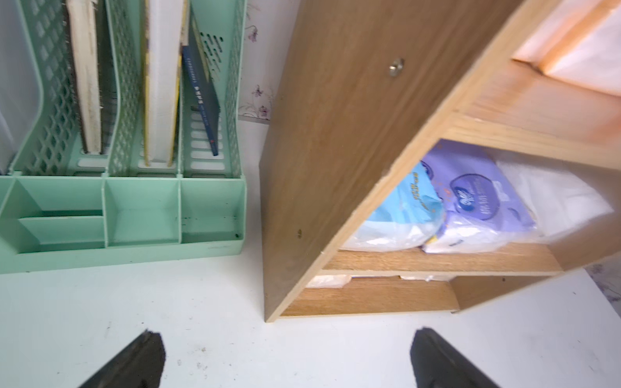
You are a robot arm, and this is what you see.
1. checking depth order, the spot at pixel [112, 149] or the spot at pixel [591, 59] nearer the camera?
The spot at pixel [591, 59]
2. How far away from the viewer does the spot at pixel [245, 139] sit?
Roughly 51.6 cm
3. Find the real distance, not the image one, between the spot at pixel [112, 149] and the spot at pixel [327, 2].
Roughly 29.3 cm
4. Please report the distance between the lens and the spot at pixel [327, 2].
Roughly 22.5 cm
